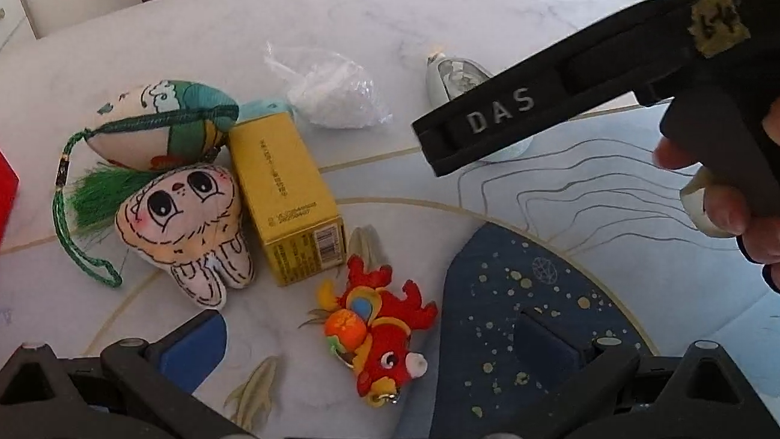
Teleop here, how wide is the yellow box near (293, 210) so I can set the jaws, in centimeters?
3.1

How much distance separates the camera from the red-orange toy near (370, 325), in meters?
0.152

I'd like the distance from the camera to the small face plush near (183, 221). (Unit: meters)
0.158

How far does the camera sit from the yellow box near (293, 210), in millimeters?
163

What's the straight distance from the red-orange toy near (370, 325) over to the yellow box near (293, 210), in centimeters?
5.0

